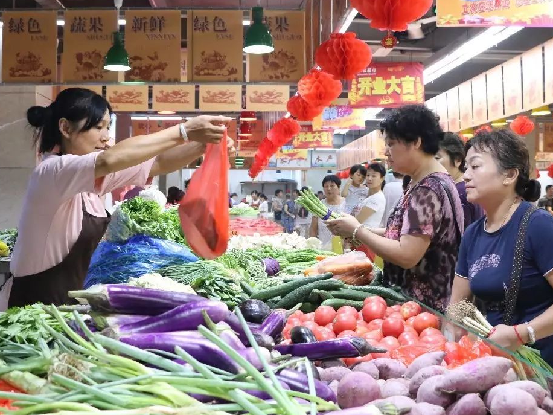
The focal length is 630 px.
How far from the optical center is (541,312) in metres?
2.84

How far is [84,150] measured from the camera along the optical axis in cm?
311

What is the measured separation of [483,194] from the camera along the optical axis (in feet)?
9.74

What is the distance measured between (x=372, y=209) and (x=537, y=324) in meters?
4.97

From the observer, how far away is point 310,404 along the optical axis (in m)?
1.47

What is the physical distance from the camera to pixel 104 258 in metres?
3.80

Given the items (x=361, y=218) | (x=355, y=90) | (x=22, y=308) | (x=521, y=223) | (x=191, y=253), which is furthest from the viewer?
(x=355, y=90)

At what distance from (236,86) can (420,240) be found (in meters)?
9.54

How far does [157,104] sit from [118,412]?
11207 millimetres

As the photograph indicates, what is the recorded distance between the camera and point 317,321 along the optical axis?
2.90 m

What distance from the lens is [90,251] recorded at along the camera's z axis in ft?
10.6

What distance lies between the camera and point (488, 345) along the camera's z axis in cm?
195

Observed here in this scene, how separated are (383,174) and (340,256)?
3.86m

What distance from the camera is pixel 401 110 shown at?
3.49m

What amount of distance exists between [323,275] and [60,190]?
1.53 m

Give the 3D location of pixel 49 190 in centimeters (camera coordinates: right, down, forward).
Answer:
(-103, -8, 282)

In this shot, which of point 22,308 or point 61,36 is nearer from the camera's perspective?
point 22,308

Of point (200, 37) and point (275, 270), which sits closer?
point (275, 270)

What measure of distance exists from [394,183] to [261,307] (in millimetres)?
5689

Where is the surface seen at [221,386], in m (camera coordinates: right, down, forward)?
(-0.13, 0.41, 1.42)

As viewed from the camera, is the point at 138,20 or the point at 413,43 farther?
the point at 413,43

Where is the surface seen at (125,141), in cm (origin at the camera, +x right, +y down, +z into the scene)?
(-63, -28, 261)

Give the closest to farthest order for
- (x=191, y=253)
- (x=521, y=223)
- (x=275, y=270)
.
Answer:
(x=521, y=223)
(x=191, y=253)
(x=275, y=270)
